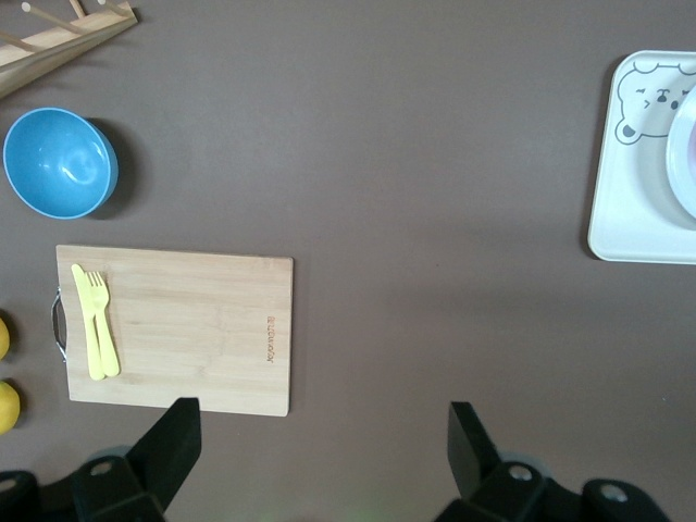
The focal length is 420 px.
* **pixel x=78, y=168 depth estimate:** 0.558m.
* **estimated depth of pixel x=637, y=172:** 0.559m.
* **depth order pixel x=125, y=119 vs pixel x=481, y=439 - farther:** Pixel x=125, y=119.
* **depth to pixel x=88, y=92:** 0.553m.
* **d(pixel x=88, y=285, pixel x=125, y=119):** 0.235m.
